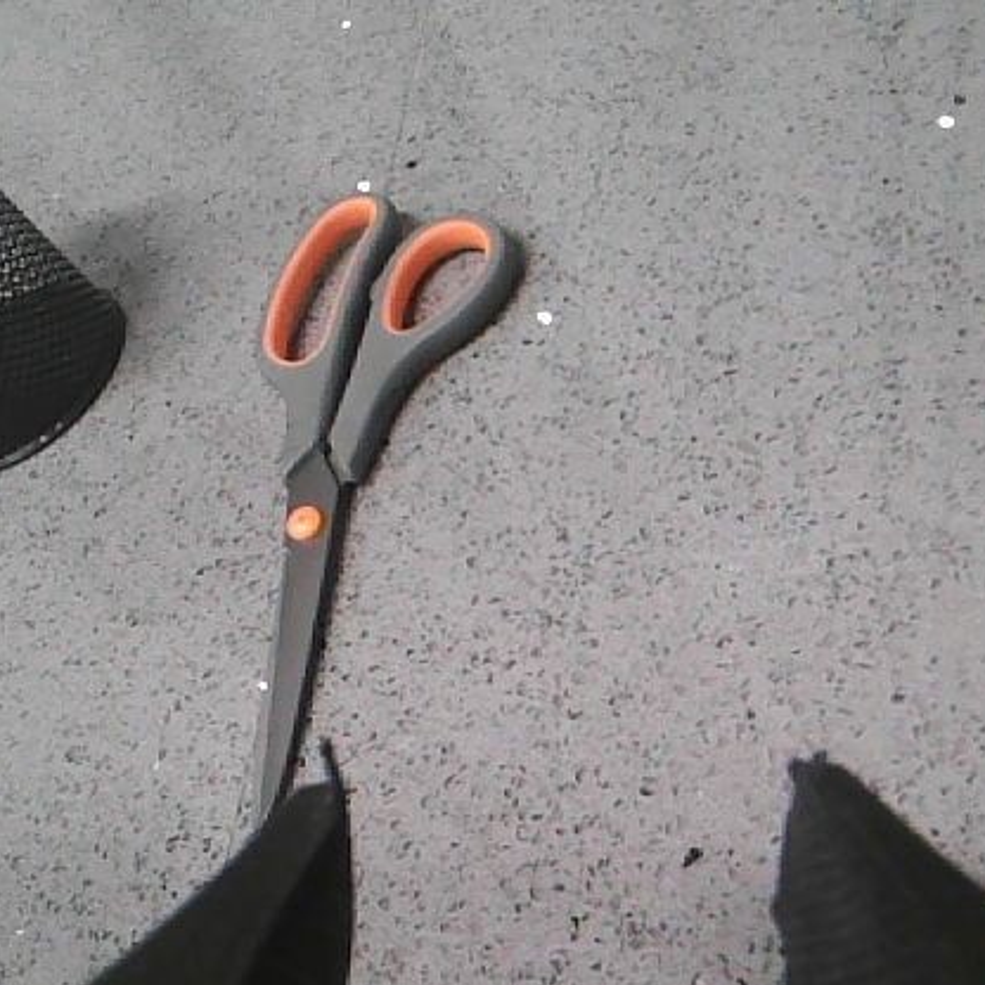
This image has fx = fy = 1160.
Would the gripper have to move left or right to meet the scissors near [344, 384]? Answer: left
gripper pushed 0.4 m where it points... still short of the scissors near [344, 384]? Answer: Nope.
